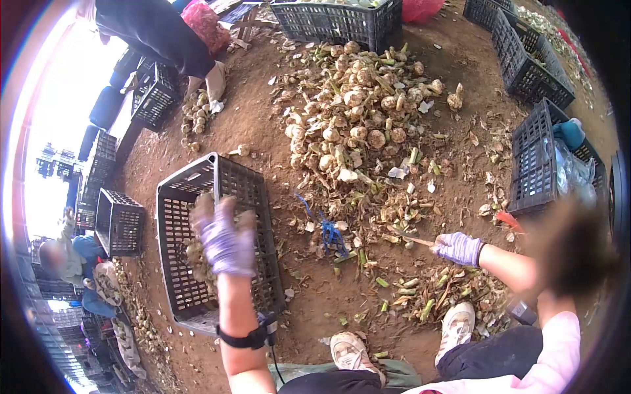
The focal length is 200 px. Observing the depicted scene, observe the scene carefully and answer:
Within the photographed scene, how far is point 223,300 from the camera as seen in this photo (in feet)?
0.870

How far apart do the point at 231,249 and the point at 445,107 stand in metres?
0.704

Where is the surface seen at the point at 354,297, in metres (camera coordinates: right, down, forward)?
(0.101, 0.263, 0.505)

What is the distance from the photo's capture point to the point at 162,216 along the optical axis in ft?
1.596

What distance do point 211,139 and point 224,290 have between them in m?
0.701

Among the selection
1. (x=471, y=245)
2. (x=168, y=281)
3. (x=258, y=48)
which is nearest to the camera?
(x=471, y=245)

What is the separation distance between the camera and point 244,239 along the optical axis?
0.296 metres

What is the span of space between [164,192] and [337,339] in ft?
2.229

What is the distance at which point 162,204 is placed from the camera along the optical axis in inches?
19.37

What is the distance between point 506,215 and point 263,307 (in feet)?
2.372

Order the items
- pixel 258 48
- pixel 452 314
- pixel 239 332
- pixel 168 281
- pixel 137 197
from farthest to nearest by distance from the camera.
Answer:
pixel 137 197 → pixel 258 48 → pixel 168 281 → pixel 452 314 → pixel 239 332

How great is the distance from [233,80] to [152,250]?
967mm

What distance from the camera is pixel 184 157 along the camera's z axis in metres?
0.792

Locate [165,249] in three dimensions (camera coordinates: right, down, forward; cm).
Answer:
(-46.7, 14.6, 47.5)

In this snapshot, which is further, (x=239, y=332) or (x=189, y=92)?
(x=189, y=92)

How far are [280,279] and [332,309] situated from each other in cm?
18.2

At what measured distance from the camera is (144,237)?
823 mm

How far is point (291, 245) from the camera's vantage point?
58.8cm

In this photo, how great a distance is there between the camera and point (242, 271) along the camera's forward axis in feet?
0.911

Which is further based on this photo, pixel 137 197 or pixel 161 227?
pixel 137 197

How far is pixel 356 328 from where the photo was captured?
48.6 centimetres

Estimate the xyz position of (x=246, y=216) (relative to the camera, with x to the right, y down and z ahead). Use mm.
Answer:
(-124, 26, 338)

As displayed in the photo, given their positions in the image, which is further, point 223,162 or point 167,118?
point 167,118
